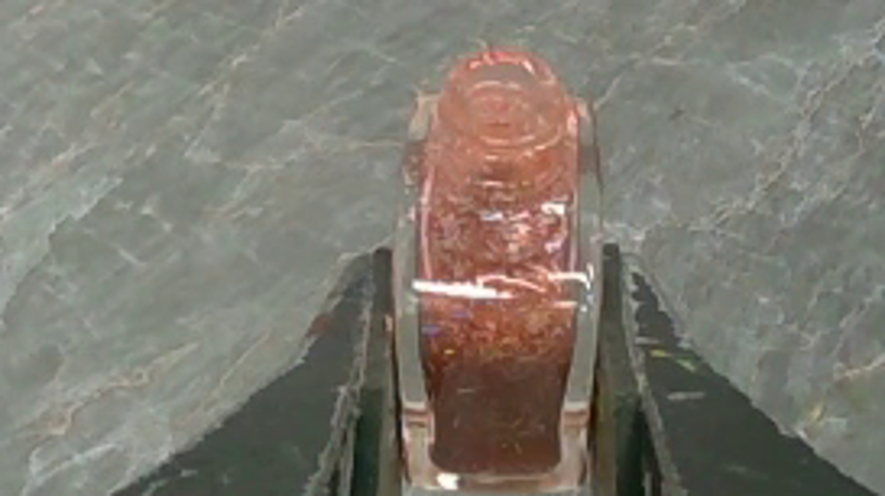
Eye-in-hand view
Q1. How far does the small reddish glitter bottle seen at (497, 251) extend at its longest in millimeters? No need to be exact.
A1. 46

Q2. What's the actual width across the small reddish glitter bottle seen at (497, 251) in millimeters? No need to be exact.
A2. 19

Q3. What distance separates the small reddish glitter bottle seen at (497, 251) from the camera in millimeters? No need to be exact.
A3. 123

